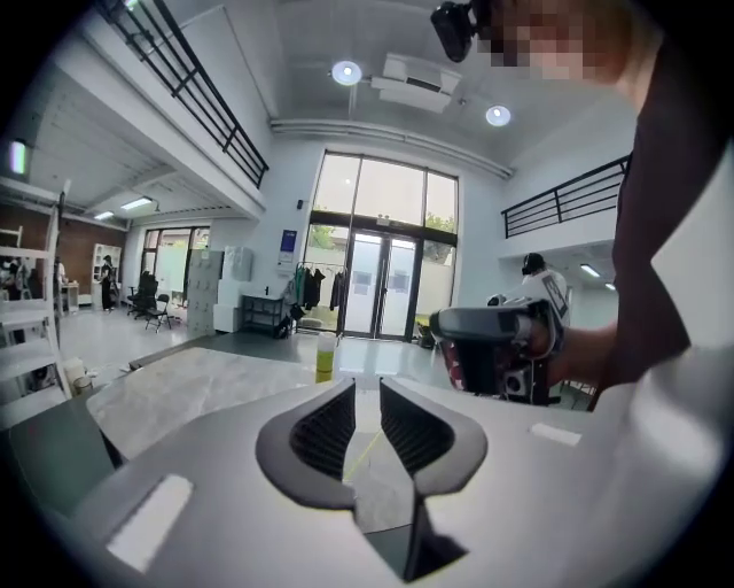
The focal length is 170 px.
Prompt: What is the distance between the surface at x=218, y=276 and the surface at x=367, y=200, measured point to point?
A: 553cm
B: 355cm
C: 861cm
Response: B

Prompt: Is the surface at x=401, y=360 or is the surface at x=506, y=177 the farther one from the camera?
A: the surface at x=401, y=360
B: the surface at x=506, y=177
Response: B

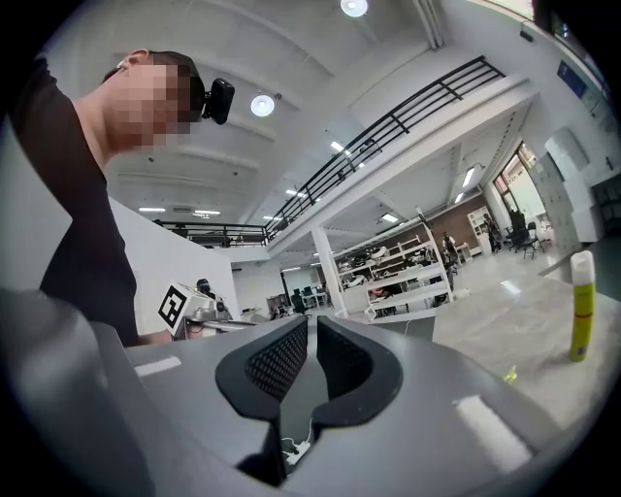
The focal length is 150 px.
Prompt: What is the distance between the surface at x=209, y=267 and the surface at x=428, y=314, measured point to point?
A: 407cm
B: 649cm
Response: A

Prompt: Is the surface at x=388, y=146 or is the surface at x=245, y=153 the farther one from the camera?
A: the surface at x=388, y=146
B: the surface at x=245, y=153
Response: B

